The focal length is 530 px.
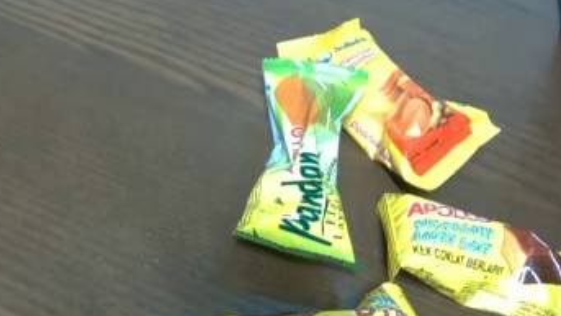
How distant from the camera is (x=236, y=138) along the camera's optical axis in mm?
295

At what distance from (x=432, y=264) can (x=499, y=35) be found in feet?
0.82

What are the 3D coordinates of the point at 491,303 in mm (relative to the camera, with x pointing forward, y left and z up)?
(256, -95, -67)

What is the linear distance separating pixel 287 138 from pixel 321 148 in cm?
1.7

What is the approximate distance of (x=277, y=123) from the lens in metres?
0.27

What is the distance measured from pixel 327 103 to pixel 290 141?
0.106 feet

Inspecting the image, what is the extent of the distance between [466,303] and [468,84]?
0.17m

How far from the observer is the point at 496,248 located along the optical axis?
0.26 meters

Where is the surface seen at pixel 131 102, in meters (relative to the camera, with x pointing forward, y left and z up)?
(0.293, 0.084, 0.031)

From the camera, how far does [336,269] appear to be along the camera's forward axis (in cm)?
25.4

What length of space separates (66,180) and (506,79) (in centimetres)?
30.4

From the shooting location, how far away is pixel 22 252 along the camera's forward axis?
214 millimetres

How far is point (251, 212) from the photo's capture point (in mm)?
244

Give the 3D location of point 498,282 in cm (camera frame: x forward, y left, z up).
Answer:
(25.3, -9.6, -5.6)

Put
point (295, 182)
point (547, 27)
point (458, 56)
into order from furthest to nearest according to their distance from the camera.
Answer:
1. point (547, 27)
2. point (458, 56)
3. point (295, 182)

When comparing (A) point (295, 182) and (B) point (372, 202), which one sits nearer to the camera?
(A) point (295, 182)

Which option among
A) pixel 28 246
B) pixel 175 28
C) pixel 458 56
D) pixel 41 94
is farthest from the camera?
pixel 458 56

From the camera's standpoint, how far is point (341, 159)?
0.30m

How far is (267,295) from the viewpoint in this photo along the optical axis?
0.23m

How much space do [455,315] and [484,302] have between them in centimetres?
1.4

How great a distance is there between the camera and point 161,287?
0.729ft

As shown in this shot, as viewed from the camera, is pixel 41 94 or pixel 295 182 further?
pixel 41 94

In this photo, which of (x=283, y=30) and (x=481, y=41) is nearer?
(x=283, y=30)
